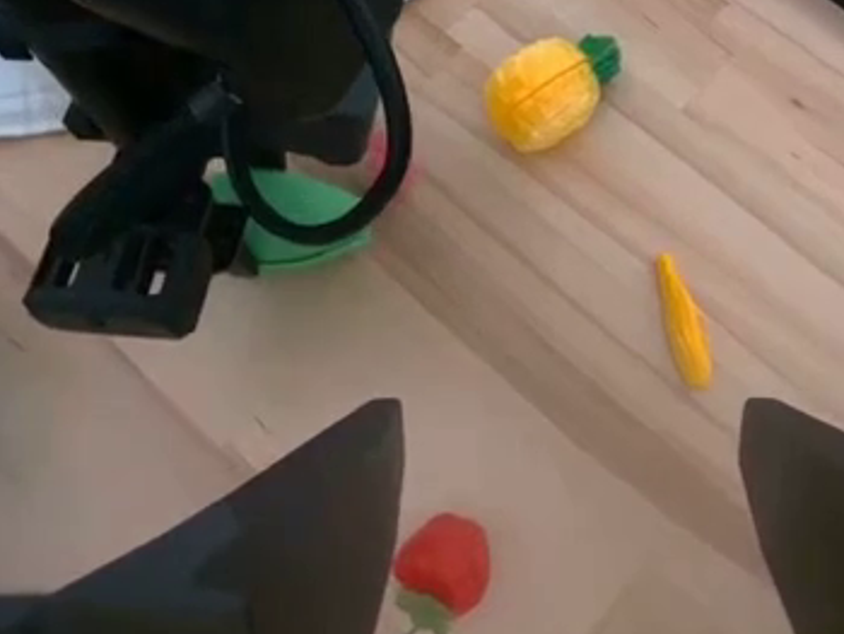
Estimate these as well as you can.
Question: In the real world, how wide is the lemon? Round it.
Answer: Approximately 5 cm

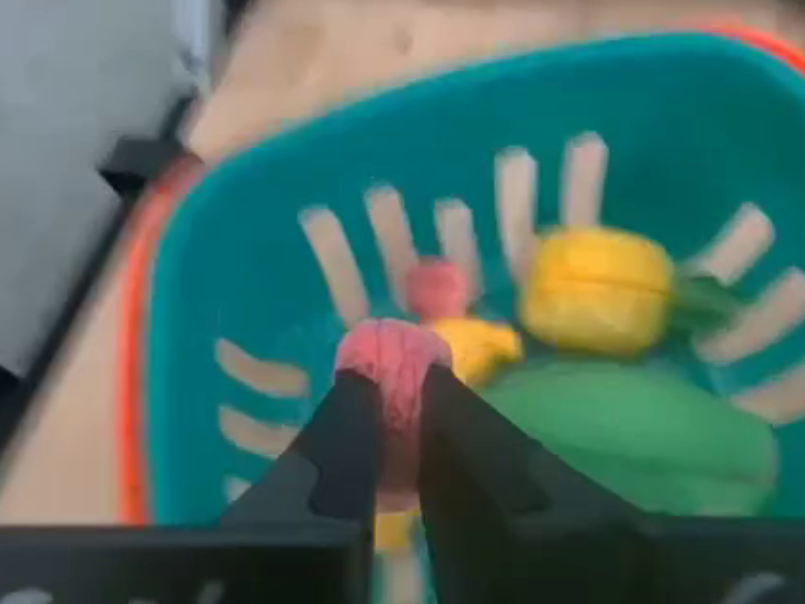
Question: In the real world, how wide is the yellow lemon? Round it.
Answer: Approximately 5 cm

